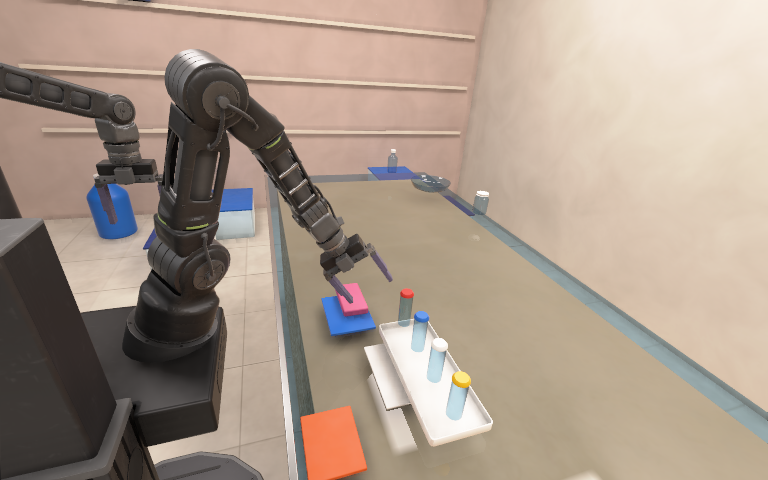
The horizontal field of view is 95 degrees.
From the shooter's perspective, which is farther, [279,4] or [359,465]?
[279,4]

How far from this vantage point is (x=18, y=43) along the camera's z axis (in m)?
2.64

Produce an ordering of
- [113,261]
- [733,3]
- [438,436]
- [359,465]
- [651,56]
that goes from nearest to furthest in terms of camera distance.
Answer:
[359,465] → [438,436] → [733,3] → [651,56] → [113,261]

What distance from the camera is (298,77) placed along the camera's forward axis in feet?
10.88

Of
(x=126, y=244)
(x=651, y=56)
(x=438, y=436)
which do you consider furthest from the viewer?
(x=126, y=244)

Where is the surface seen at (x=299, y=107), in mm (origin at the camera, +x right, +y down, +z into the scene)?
(-820, -1285, 3434)

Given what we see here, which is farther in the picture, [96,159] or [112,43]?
[96,159]

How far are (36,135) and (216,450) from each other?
3134mm

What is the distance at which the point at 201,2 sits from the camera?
2860mm

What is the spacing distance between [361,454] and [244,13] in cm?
342.8

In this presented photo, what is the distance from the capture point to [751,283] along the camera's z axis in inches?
69.49

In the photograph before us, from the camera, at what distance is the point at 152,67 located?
2949 millimetres

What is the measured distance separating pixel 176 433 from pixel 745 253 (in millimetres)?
2478

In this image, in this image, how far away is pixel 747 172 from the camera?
1.74 meters

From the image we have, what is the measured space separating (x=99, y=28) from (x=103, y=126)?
2.88 meters

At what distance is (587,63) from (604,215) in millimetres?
1094

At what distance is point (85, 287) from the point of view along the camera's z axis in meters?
2.36

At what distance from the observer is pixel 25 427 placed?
16.65 inches

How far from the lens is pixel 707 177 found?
74.92 inches

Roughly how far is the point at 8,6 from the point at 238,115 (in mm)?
3522

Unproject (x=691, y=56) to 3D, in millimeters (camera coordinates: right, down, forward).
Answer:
(1672, -998, 1925)

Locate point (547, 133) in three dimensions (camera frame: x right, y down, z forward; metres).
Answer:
(1.358, -0.885, 2.942)

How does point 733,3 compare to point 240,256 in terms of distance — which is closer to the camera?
point 733,3
